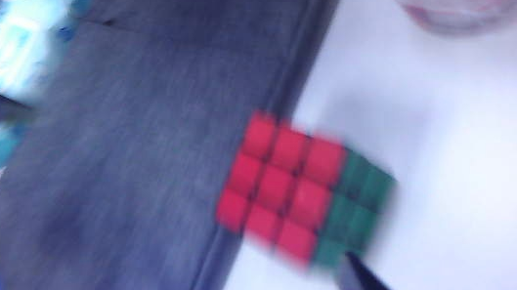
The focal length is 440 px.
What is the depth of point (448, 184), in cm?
21.3
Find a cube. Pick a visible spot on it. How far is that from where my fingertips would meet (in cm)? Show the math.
Where the fingertips would meet: pixel (168, 259), depth ≈ 9.6 cm
Cube: pixel (312, 197), depth ≈ 19.3 cm
Forward = object depth − fingertip depth = 19.3 − 9.6 = 9.7 cm
Right of the fingertips ≈ 5.3 cm
Down from the fingertips ≈ 1.1 cm
Total distance = √(forward² + right² + down²) = √(9.7² + 5.3² + 1.1²) = 11.1 cm
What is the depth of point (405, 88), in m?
0.24
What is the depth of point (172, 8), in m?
0.37
